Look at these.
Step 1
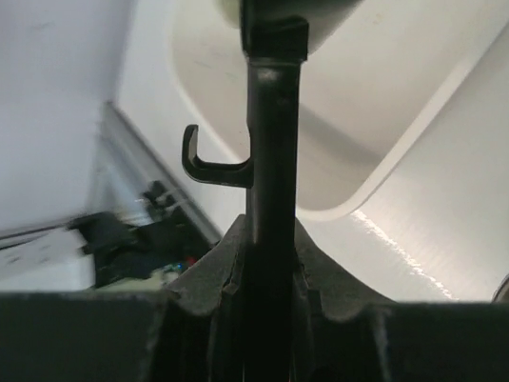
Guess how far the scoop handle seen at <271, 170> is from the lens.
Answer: It's about 9.1 cm away.
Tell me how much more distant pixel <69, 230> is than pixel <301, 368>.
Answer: It's 38.3 cm farther away.
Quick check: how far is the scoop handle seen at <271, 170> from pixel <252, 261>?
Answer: I get 2.4 cm.
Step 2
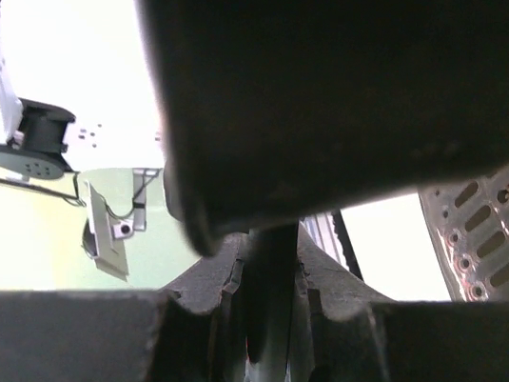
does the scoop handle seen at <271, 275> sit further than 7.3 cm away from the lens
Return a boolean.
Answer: True
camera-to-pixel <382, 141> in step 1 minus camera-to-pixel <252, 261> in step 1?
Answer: By about 21.2 cm.
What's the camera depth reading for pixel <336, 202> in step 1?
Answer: About 27.1 cm.
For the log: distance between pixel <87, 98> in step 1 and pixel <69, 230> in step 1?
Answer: Roughly 30.6 cm.
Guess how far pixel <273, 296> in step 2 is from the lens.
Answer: Pixel <273, 296> in step 2 sits about 9.6 cm away.
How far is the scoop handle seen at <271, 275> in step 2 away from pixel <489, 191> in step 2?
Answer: Looks like 8.2 cm.
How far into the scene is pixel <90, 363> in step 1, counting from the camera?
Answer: Estimated at 3.2 cm.
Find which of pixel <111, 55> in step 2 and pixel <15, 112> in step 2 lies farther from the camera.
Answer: I think pixel <111, 55> in step 2.
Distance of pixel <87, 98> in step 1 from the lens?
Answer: It's roughly 66.4 cm from the lens.
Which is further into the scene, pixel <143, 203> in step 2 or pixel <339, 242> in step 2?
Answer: Pixel <143, 203> in step 2, I'd say.
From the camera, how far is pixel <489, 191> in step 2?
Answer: Approximately 12.0 cm.
